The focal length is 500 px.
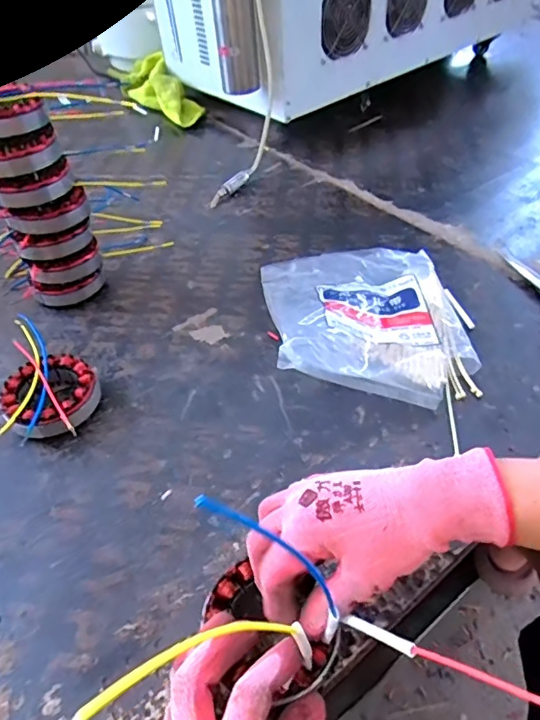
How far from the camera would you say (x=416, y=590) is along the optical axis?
1.168 feet

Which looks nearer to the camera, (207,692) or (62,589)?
(207,692)

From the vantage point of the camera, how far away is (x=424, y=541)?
269mm

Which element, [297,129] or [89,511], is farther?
[297,129]

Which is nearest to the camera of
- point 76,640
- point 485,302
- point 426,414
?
point 76,640

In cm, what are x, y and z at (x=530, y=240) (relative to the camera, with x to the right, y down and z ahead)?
(33.7, -15.4, 64.9)

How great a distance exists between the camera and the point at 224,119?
3.127 feet

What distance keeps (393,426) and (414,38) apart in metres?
0.837

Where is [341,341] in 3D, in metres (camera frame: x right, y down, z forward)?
(0.067, -0.018, 0.467)

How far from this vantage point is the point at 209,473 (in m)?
0.432

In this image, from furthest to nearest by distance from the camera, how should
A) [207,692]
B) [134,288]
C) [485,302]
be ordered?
[134,288], [485,302], [207,692]

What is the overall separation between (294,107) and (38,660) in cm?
82.7

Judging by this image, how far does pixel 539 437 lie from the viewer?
436 mm

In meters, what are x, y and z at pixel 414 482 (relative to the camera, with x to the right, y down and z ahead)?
(0.081, 0.069, 0.281)

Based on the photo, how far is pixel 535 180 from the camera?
763 mm

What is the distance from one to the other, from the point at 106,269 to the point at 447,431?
1.514 ft

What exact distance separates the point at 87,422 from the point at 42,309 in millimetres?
201

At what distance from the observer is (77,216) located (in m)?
0.546

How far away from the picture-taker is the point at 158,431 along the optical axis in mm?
467

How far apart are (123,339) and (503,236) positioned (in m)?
0.496

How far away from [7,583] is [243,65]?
768mm

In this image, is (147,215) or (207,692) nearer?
(207,692)

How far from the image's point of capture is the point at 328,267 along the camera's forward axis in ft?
2.031
